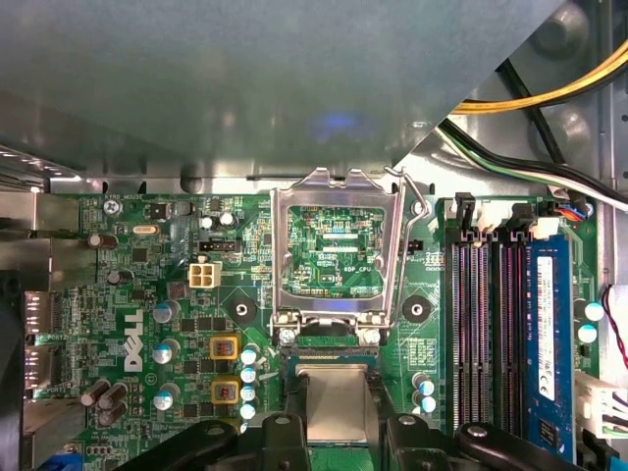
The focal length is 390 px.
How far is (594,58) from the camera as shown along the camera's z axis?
0.602 feet

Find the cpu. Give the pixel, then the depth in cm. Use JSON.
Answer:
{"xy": [337, 396], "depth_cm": 15.5}

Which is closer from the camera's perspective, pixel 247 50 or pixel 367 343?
pixel 247 50

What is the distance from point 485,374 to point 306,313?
0.262ft

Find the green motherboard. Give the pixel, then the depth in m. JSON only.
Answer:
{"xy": [146, 294], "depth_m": 0.167}

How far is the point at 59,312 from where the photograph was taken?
0.165 meters

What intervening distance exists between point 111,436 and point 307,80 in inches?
6.63

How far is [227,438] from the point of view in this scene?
101mm

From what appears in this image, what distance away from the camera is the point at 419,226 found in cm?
17.0

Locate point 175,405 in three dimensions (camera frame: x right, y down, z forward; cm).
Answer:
(-6.0, 7.1, 16.5)

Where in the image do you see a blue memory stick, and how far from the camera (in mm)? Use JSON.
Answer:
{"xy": [549, 334], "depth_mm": 146}

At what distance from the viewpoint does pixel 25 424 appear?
13.8 centimetres

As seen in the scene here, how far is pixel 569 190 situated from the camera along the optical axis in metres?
0.167

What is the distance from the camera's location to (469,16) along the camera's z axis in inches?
2.16

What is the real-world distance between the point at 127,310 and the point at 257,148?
0.095m

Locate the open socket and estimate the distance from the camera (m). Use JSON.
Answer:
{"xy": [333, 353], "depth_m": 0.157}

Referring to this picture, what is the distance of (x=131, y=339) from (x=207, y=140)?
3.87 inches

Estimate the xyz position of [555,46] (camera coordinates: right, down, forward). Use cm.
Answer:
(11.6, -9.3, 18.4)

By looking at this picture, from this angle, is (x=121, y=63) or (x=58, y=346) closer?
(x=121, y=63)

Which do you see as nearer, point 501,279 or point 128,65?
point 128,65

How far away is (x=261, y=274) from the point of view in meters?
0.168
